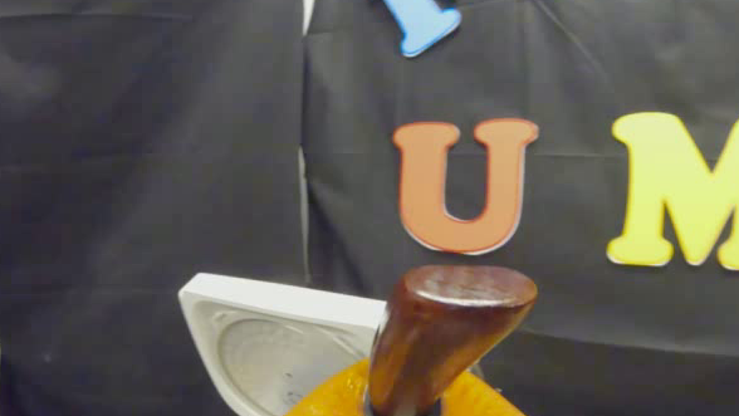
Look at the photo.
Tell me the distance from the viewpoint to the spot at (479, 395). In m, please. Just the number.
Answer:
0.110
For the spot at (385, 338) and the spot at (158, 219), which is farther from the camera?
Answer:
spot at (158, 219)
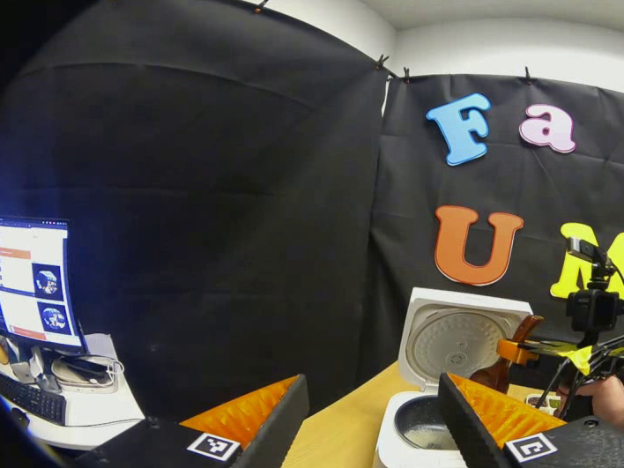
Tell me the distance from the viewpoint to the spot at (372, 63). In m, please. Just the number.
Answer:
1.094
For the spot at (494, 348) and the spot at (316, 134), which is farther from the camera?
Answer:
spot at (316, 134)
